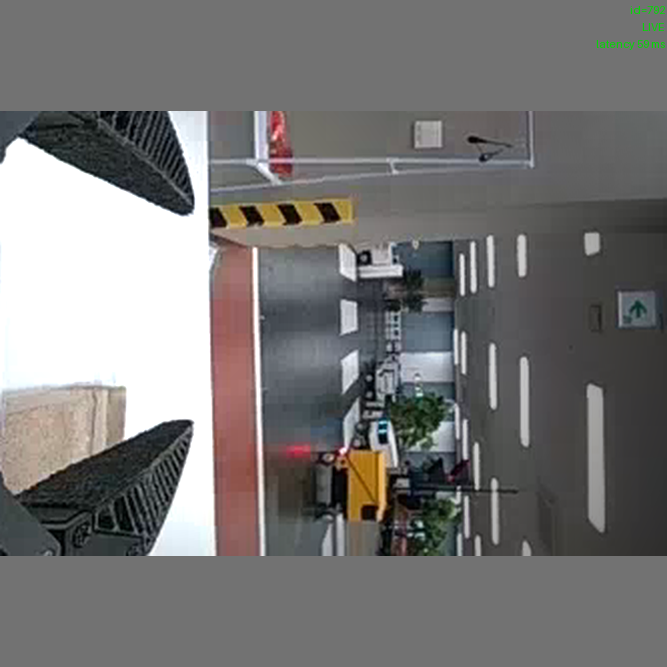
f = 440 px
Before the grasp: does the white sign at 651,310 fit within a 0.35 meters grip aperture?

yes

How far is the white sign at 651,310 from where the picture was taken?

2.8 meters

